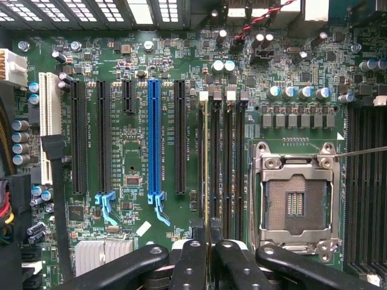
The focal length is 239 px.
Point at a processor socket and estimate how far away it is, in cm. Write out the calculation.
Pixel: (297, 200)
Edge pixels: (249, 201), (338, 203)
Size in the image = √((338 − 249)² + (203 − 201)²) = 89 px
Real size ≈ 7.6 cm
Depth = focal length × real size ÷ size in the image = 239 × 7.6 ÷ 89 = 20.4 cm
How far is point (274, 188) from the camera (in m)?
0.195
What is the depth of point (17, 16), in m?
0.170
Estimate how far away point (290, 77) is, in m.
0.195
